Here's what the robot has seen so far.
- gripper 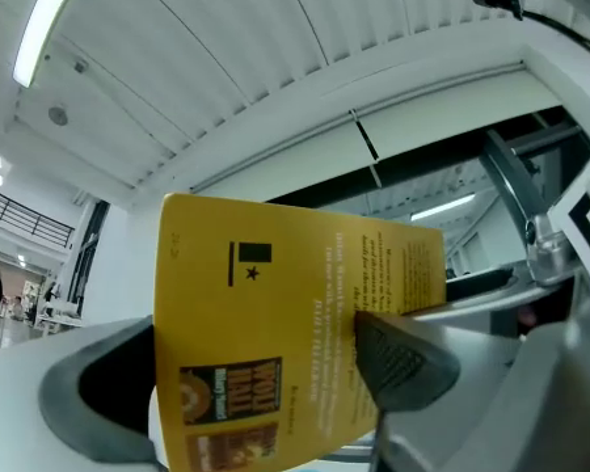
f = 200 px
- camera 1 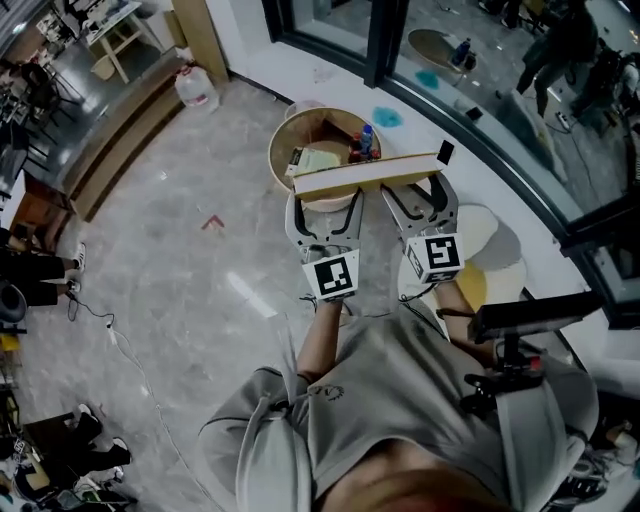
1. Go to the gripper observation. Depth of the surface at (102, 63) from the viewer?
698 mm
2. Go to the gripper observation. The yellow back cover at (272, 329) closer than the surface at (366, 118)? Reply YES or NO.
YES
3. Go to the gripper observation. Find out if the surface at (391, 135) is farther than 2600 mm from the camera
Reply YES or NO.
NO
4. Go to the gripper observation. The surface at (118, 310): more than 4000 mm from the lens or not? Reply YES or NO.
NO
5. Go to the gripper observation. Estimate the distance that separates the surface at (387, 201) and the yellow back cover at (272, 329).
3525 mm
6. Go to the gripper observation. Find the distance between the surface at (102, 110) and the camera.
1026 mm
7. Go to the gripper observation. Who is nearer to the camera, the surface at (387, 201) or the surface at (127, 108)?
the surface at (127, 108)
